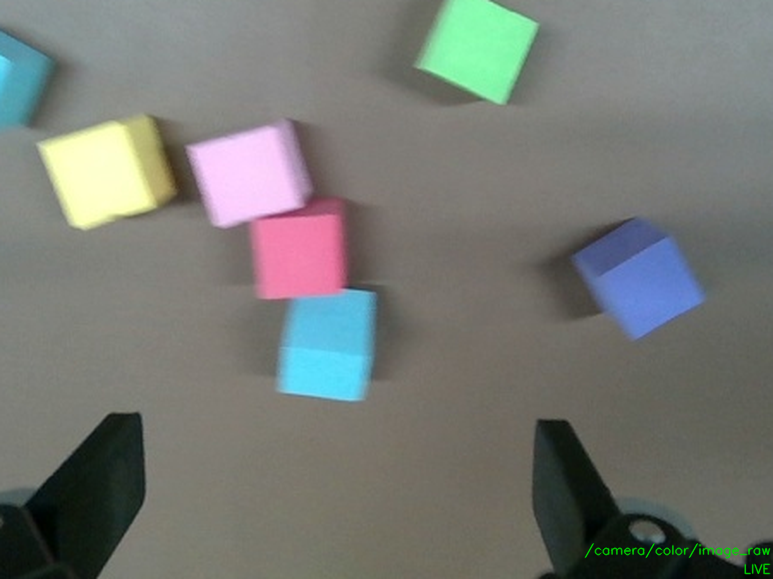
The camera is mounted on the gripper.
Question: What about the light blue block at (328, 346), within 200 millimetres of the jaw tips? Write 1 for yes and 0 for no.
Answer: 0

